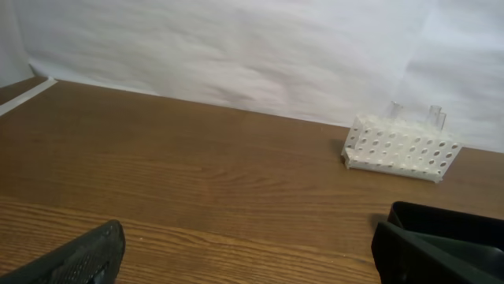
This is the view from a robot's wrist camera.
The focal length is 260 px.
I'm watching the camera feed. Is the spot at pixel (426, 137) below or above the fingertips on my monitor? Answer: Above.
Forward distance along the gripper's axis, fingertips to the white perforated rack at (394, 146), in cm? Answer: 34.0 cm.
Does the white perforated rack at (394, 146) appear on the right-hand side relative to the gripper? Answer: Yep.
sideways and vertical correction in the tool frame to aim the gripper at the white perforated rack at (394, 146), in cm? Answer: 23.8 cm right, then 13.0 cm down.
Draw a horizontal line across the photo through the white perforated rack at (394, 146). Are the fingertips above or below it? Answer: Below.
